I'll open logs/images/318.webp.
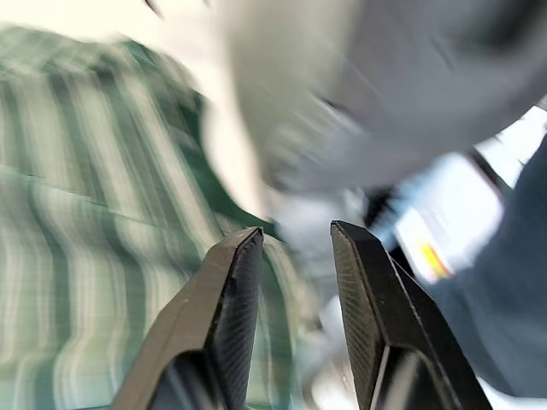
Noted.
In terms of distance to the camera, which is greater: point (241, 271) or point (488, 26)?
point (488, 26)
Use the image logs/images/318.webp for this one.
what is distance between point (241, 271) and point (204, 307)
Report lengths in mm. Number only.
15
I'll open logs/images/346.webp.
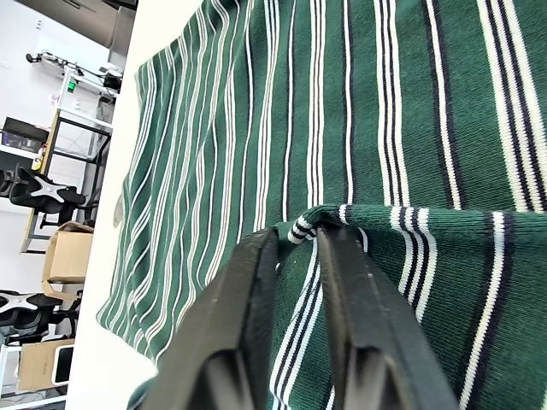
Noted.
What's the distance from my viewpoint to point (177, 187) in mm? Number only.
250
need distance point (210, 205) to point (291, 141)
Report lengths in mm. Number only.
87
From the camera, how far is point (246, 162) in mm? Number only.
174
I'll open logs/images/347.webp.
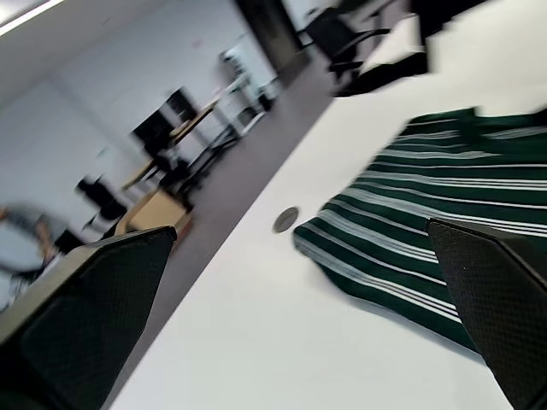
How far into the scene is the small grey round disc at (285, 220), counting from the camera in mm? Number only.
424
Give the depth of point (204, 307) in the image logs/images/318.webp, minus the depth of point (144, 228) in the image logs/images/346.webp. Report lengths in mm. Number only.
-236
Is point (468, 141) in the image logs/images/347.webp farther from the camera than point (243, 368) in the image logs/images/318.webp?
yes
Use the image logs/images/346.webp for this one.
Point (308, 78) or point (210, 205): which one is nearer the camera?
point (308, 78)
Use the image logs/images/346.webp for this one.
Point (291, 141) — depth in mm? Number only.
144
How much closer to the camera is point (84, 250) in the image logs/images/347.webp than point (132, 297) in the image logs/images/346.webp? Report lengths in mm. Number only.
212
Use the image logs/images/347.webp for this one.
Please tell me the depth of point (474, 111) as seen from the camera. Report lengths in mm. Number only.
349
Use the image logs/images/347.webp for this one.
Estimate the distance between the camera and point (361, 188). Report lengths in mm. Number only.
357
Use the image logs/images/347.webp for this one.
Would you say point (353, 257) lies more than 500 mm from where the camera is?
no
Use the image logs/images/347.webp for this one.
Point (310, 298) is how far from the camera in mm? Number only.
286
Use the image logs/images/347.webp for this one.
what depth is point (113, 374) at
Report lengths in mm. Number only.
64
